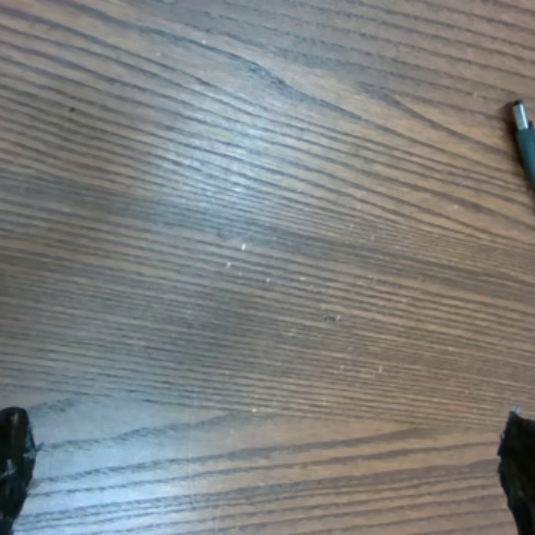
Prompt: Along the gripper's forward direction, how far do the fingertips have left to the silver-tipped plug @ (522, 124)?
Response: Something like 18.0 centimetres.

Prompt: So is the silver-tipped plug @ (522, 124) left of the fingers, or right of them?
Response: Confirmed: right.

